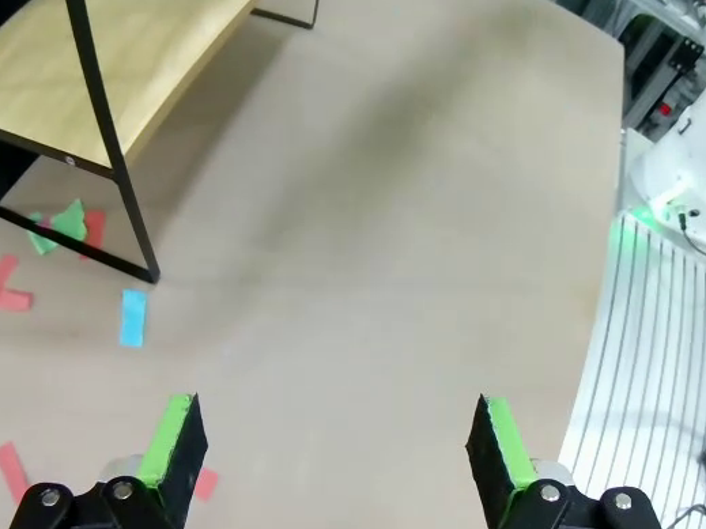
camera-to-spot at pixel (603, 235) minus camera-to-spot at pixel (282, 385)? 14.5 centimetres
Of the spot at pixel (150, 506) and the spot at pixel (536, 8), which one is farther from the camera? the spot at pixel (536, 8)
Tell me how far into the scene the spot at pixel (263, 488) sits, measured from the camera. 35.2 centimetres
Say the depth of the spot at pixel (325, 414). 38.9 centimetres
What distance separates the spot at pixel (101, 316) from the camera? 38.6 centimetres
